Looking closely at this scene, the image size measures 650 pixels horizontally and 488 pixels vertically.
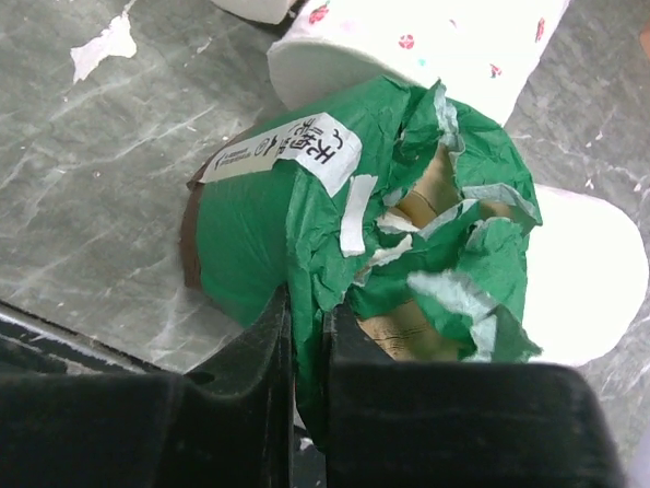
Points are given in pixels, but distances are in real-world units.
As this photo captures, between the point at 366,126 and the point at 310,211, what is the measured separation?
3.2 centimetres

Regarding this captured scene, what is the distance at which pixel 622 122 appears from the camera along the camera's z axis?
37.4 centimetres

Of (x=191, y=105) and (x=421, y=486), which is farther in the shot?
(x=191, y=105)

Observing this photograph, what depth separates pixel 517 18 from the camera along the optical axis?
0.557 ft

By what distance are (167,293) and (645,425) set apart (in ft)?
1.689

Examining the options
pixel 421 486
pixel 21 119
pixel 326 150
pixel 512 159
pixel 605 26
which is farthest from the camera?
pixel 605 26

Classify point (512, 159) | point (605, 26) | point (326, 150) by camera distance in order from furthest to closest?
point (605, 26) → point (512, 159) → point (326, 150)

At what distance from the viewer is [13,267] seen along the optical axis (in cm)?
19.7

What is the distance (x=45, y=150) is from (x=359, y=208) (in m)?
0.158

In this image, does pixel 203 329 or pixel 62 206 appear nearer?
pixel 62 206

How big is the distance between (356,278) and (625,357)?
42.0cm

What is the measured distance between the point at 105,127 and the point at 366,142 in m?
0.144

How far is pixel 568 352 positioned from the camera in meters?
0.207

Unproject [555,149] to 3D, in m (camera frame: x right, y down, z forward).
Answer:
(0.186, -0.076, 0.340)

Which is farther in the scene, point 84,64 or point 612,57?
point 612,57

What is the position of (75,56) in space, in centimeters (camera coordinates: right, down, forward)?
(-11.4, -8.6, 19.7)

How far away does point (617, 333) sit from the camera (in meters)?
0.225

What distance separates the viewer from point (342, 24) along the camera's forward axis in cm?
15.8

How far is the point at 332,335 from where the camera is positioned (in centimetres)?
10.0

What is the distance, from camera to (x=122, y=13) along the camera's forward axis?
203 millimetres

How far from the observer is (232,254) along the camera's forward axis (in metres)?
0.151

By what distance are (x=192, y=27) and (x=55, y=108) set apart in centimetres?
7.6

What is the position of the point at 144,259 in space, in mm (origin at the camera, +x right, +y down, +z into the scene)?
(-92, 8, 220)
